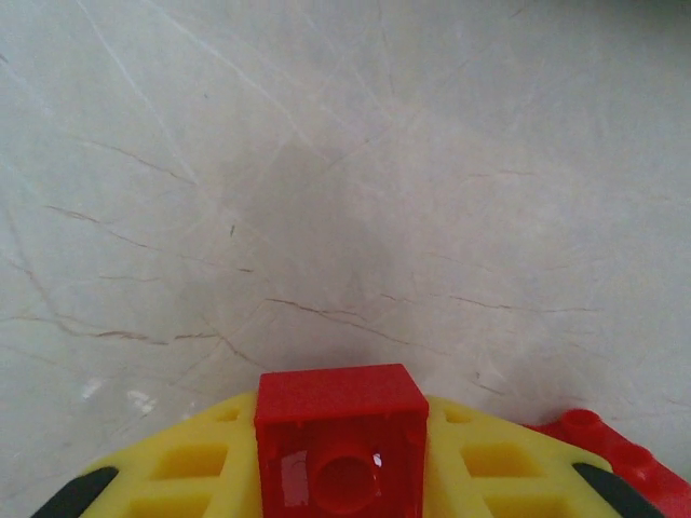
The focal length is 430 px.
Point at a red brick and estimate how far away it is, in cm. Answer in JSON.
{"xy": [340, 432], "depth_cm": 7.2}
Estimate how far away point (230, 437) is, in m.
0.07
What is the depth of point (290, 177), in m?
0.10
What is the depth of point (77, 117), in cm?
9.1
